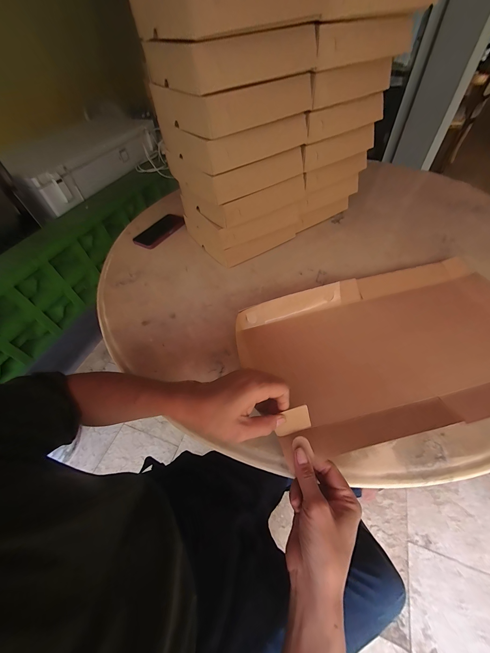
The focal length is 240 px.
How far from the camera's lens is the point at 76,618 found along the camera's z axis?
0.191 meters

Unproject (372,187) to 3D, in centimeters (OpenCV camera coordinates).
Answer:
(37.5, -40.9, 69.8)

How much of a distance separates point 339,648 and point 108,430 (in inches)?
47.59

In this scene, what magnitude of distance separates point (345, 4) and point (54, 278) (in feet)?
5.179

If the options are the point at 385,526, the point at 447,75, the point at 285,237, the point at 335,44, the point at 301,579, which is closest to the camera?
the point at 301,579

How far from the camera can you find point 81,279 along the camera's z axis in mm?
1435

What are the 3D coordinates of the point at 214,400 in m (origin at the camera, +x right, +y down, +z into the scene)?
(-0.036, 0.087, 0.279)

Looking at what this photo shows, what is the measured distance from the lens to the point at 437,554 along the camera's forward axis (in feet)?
2.604

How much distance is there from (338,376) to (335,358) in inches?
1.41

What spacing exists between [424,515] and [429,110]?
192.3 centimetres

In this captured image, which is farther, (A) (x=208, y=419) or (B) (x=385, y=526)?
(B) (x=385, y=526)

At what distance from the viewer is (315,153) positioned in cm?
54.2

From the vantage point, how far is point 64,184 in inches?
60.36

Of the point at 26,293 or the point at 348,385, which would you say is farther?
the point at 26,293

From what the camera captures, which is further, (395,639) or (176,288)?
(395,639)

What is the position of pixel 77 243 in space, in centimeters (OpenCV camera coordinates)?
(-98.1, -48.9, 139.1)

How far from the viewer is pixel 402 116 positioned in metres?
1.349

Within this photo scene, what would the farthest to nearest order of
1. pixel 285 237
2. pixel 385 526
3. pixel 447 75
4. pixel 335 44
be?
pixel 447 75
pixel 385 526
pixel 285 237
pixel 335 44

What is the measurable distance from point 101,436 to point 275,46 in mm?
1427

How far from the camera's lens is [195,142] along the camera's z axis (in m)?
0.428

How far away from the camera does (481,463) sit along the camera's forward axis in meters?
0.330

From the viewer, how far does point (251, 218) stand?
541 mm

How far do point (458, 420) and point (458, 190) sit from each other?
758 mm
